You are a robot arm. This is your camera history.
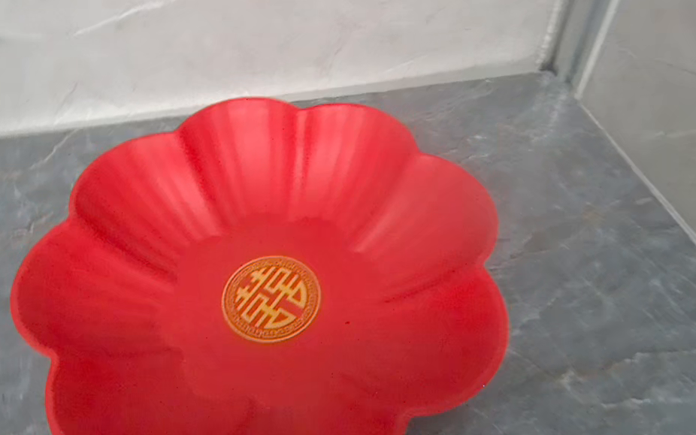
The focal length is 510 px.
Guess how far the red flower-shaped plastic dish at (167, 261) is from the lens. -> around 12.6 in
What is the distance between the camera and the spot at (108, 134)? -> around 16.0 in
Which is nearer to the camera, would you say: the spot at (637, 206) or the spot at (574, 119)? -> the spot at (637, 206)
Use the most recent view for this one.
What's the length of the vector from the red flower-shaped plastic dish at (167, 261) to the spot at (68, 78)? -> around 8.2 in
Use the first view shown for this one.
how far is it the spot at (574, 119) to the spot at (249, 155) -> around 10.5 in
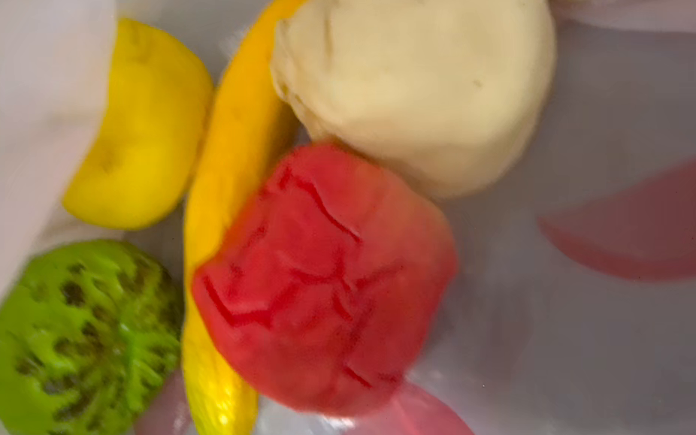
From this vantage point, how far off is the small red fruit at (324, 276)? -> around 5.0 in
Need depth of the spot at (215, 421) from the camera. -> around 6.6 in
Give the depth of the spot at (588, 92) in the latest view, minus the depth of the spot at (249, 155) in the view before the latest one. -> -7.4 in
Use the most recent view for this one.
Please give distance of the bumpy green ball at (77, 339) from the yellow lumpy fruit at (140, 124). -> around 2.7 in
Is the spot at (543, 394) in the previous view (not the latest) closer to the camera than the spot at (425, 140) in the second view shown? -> no
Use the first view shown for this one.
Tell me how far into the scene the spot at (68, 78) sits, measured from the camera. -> around 16.5 in
